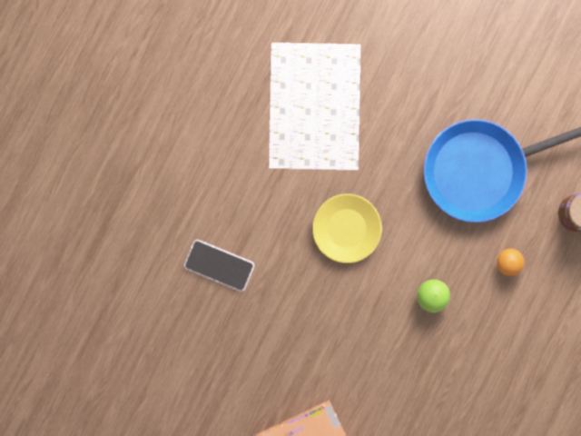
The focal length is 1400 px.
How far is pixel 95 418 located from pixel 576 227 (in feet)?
3.951

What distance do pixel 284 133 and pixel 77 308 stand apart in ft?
2.101

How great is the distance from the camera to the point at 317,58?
332.6 cm

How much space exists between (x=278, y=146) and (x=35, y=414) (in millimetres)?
851

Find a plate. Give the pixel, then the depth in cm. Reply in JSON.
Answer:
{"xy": [347, 228], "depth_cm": 330.9}

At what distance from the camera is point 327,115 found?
3321 millimetres

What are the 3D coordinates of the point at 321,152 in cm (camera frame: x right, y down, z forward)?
(7.4, -15.6, 331.8)

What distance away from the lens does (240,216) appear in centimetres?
331.3

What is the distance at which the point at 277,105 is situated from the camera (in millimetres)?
3322

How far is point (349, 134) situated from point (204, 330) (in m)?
0.575

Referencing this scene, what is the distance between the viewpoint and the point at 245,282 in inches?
129.89

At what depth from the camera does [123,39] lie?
3.327m

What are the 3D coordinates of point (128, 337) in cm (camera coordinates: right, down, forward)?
(-38.2, 28.1, 330.2)

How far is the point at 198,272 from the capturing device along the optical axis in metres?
3.300

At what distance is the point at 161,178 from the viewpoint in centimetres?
331.5
